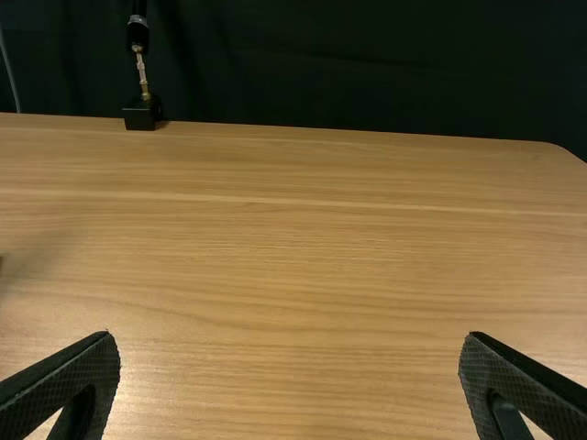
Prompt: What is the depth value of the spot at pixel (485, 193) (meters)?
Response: 0.46 meters

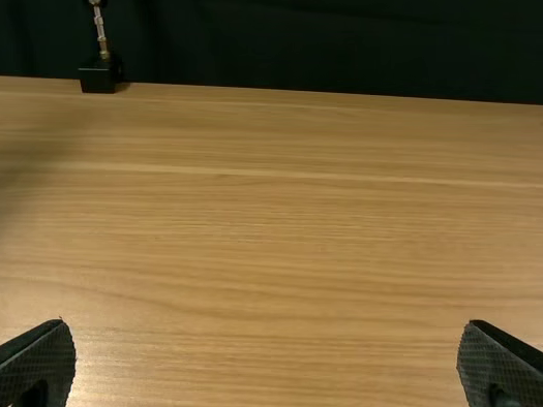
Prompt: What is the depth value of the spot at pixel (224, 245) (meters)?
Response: 0.33 meters

